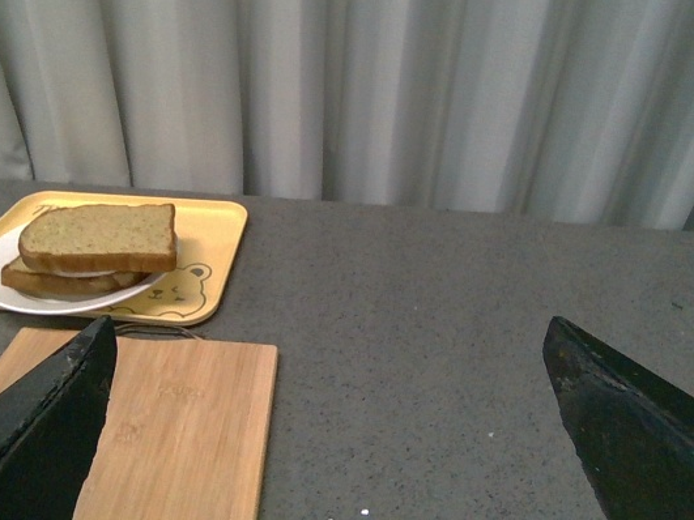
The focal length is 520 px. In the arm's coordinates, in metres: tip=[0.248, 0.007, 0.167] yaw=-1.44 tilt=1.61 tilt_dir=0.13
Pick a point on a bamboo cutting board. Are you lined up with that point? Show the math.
Bamboo cutting board: pixel (184, 435)
Going straight down, the gripper lands: below the picture
Offset right in the picture ≈ -0.082 m
Offset up in the picture ≈ 0.180 m
Picture right, in the arm's axes = (cos(yaw), sin(yaw)) = (cos(-1.44), sin(-1.44)) = (0.130, -0.991)
Picture up, in the arm's axes = (-sin(yaw), cos(yaw)) = (0.991, 0.130)
Move = offset right * picture right + offset up * picture up = -0.082 * (0.130, -0.991) + 0.180 * (0.991, 0.130) = (0.168, 0.105) m
New position = tip + move = (0.248, 0.007) + (0.168, 0.105) = (0.416, 0.112) m
Distance to move = sqrt(0.168^2 + 0.105^2) = 0.198 m
Lined up (within 0.02 m)? 0.198 >= 0.02, so no
